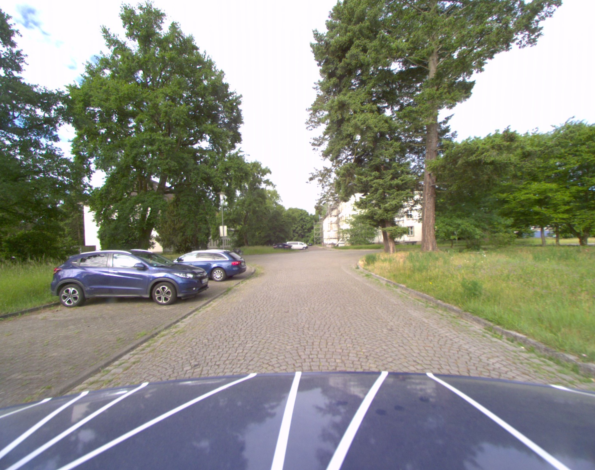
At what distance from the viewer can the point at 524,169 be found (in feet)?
48.2

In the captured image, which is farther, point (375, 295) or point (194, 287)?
point (375, 295)

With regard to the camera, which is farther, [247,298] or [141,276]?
[247,298]

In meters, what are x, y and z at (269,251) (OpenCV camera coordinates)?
(-4.79, 2.85, 43.68)

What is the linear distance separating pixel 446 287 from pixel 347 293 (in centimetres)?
296

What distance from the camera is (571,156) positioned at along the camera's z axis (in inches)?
809

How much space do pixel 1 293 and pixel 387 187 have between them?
61.4 feet

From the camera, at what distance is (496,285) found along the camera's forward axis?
274 inches

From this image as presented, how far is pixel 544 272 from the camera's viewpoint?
7451mm

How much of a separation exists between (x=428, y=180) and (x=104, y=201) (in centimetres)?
3158

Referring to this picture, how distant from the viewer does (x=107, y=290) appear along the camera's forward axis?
7.03m

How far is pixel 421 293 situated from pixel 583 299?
3215mm

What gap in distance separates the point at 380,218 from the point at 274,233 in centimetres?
5761

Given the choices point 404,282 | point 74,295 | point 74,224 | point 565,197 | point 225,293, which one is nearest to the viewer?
point 74,295

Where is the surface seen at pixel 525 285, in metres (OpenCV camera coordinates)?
(5.94, 1.32, 6.54)

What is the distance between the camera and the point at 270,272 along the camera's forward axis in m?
15.6

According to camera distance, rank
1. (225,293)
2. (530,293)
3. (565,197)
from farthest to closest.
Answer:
(565,197) > (225,293) > (530,293)

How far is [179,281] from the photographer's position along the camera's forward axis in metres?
7.22

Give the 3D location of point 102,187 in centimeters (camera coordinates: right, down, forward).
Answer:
(-2140, -524, 2848)

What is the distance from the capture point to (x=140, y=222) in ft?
79.5

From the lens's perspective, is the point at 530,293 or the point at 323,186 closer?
the point at 530,293

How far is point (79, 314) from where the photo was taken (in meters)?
6.87

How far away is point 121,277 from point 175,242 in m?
41.6
